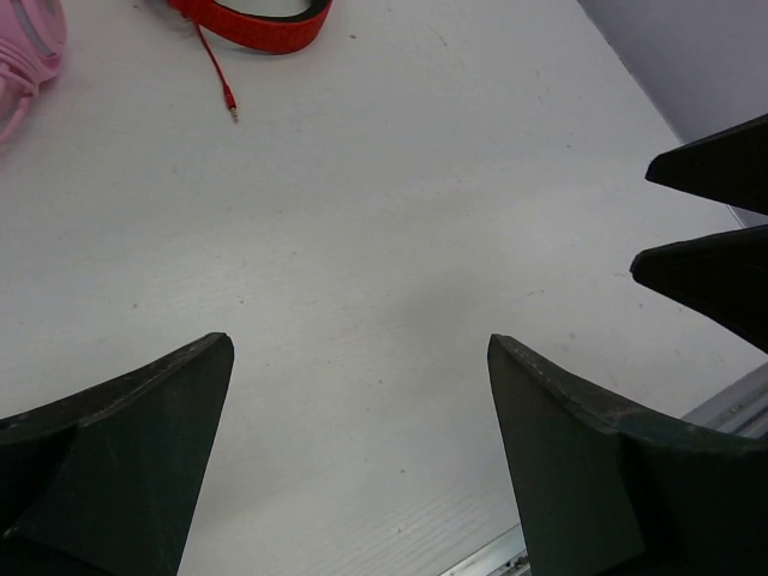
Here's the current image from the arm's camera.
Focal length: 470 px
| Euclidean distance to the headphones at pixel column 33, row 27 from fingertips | 13.5in |
